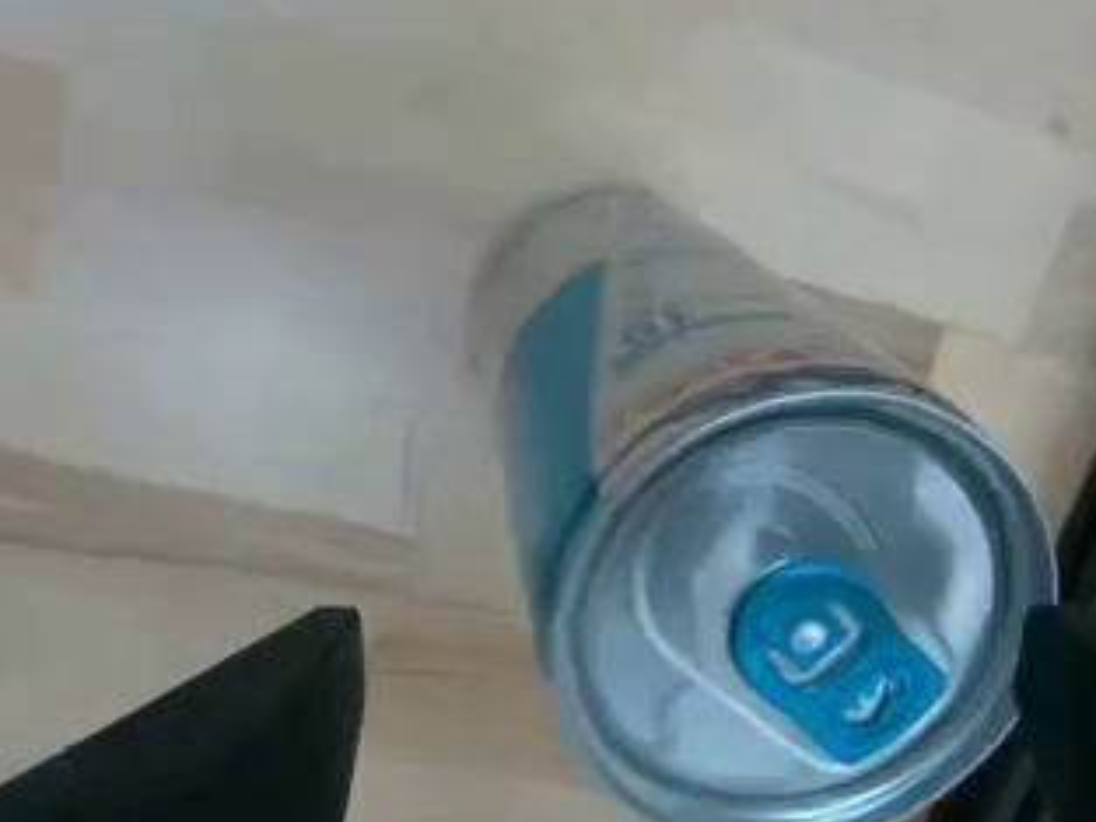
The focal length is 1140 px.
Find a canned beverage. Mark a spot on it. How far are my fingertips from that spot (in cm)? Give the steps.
Where the fingertips would meet: pixel (718, 663), depth ~ 10.9 cm
Canned beverage: pixel (782, 543), depth ~ 11.1 cm
Forward = object depth - fingertip depth = 11.1 - 10.9 = 0.2 cm
Right of the fingertips ~ 0.7 cm
Down from the fingertips ~ -1.1 cm
Straight-line distance = sqrt(forward**2 + right**2 + down**2) = sqrt(0.2**2 + 0.7**2 + (-1.1)**2) = 1.3 cm
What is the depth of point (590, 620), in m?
0.110
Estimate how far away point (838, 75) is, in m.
0.224
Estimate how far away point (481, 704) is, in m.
0.264
